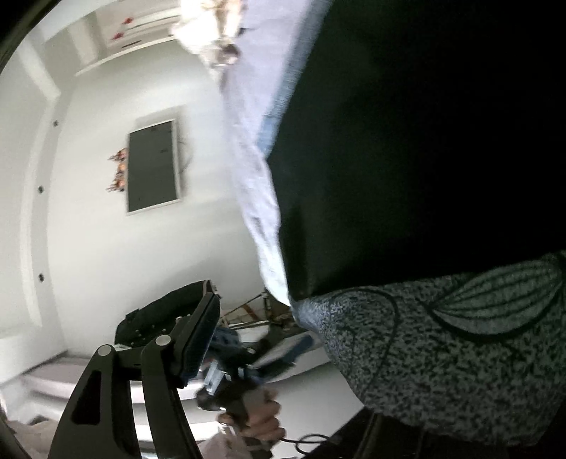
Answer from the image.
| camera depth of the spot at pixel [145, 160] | 1.22 metres |
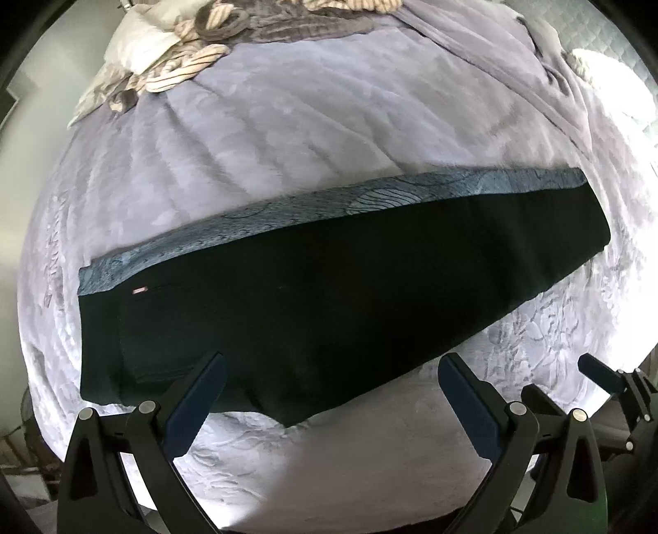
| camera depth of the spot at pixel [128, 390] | 0.15 metres |
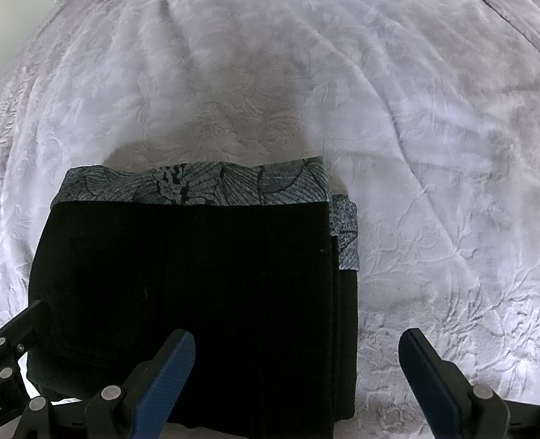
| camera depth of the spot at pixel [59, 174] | 0.29 metres |
